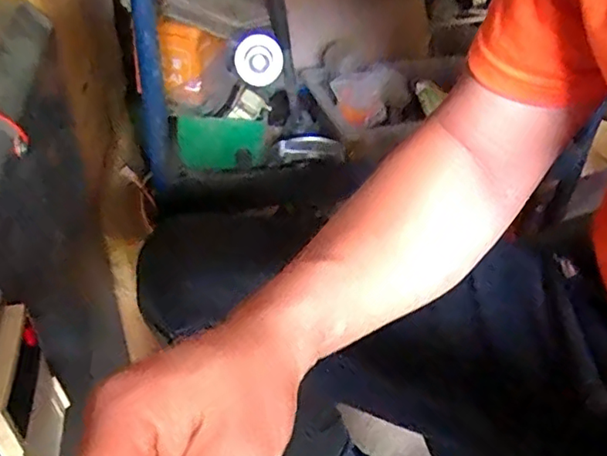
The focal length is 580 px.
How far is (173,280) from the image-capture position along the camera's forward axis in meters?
0.567

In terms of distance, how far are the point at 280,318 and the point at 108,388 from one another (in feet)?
0.271

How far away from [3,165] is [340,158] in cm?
43.4

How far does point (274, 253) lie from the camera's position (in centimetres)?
63.2

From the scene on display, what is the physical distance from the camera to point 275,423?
0.229m

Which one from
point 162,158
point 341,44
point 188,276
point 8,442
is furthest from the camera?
point 341,44

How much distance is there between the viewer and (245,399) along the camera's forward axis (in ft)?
0.726

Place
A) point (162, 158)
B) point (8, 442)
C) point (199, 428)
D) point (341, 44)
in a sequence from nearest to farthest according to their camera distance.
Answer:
point (199, 428) < point (8, 442) < point (162, 158) < point (341, 44)

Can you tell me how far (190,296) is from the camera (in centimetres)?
56.9

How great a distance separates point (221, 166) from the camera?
0.712 meters

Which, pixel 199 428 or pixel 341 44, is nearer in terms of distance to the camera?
pixel 199 428

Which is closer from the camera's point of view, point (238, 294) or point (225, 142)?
point (238, 294)

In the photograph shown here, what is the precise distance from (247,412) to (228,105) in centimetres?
51.3

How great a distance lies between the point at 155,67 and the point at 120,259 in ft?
0.950

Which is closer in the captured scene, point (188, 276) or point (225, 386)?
point (225, 386)

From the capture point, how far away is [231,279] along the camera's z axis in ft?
1.953

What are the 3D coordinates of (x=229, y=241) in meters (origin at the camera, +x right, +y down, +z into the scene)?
(-0.079, 0.014, 0.615)

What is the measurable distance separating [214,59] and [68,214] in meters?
0.290

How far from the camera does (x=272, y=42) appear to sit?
1.915 ft

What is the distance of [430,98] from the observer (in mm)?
745

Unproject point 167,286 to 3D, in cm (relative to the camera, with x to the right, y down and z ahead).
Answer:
(-13.1, 5.7, 55.9)

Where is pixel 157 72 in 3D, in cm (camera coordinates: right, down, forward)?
(-14.6, -15.6, 57.8)

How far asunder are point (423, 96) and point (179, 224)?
36.4 centimetres
